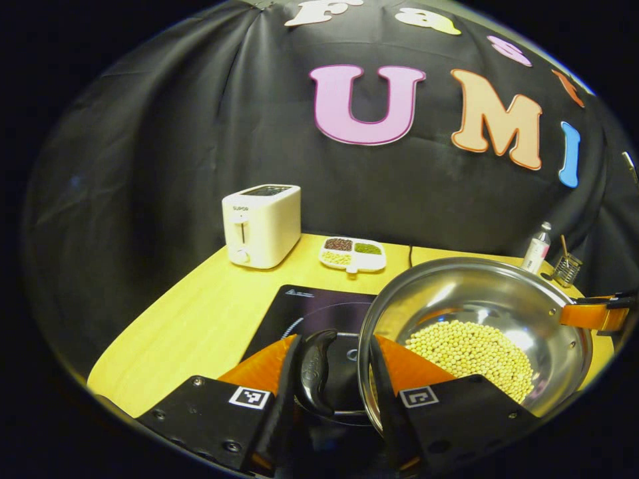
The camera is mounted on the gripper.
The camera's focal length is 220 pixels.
Checking: how far is the surface at (348,121) from the white toaster at (261,225) in centimetres? Leave out the unit. Answer: 39.7
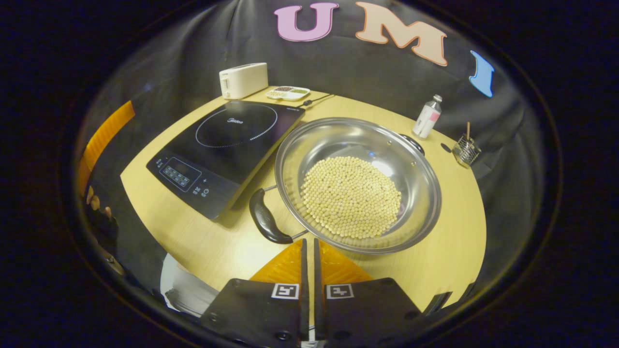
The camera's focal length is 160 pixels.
Checking: how far is the table at (213,242) from the surface at (210,180) in centimetres? Leave out the unit. Answer: 11.0
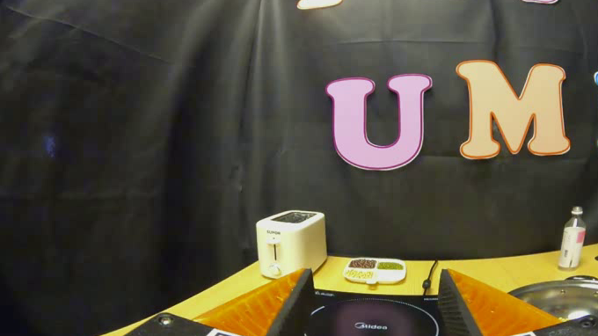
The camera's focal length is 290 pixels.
Checking: how far is the toaster at (291,242) from the small dish at (374,269) in centimetres? Leave out the unit. Answer: 23.9
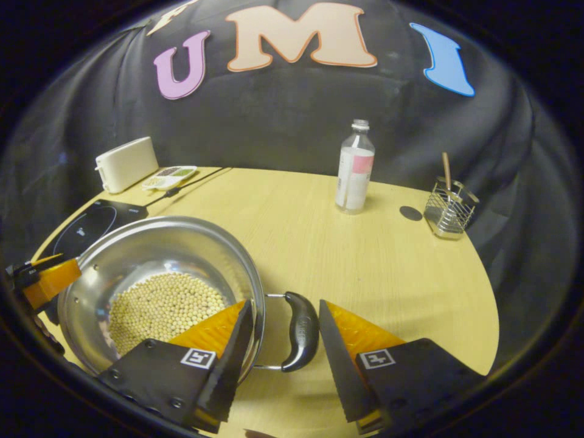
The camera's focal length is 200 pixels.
Checking: how far is the pot at (166,222) from the bottle at (355,167) in centimetres? Leave out the unit. Answer: 31.7
